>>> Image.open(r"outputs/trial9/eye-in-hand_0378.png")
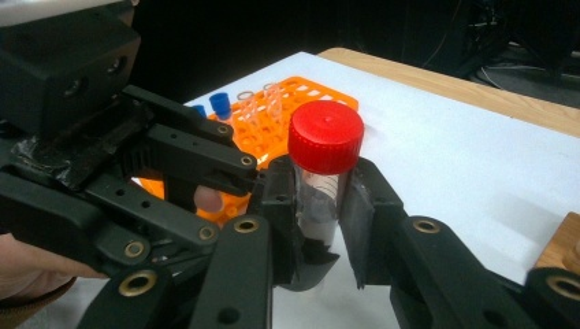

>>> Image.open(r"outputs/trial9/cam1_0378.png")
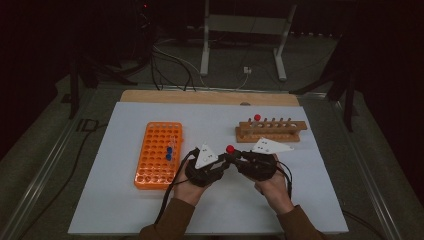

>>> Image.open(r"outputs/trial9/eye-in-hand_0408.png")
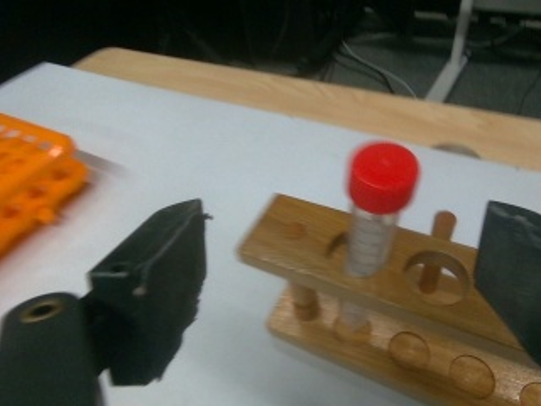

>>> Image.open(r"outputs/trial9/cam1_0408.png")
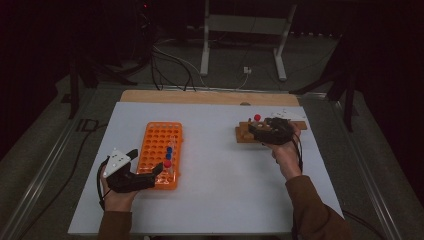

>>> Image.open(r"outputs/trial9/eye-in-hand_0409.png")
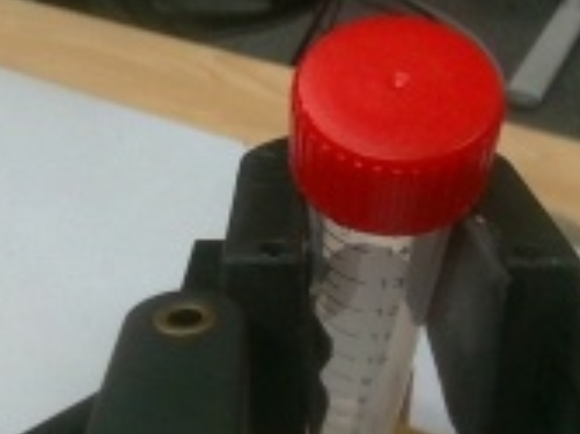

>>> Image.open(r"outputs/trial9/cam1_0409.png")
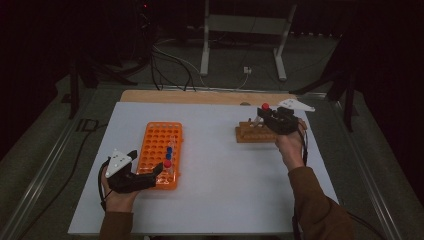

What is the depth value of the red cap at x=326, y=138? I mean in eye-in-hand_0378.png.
69 mm

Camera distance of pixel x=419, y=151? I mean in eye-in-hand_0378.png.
334 mm

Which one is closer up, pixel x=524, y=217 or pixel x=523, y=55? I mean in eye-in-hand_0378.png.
pixel x=524, y=217

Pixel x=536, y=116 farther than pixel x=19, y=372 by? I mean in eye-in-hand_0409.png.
1078 mm

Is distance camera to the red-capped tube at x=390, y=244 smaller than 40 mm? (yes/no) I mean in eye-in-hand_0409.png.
no

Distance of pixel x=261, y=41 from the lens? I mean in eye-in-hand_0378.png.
1248 mm

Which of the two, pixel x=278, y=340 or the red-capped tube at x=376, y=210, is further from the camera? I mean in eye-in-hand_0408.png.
pixel x=278, y=340

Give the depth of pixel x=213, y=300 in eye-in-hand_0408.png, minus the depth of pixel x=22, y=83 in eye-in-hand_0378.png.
153 mm

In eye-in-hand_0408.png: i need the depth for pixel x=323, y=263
138 mm

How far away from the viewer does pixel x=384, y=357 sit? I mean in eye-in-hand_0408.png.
177 mm

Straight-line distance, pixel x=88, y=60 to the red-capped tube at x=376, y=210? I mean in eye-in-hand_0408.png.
598 mm

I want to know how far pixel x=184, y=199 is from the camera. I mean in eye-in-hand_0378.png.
151 mm

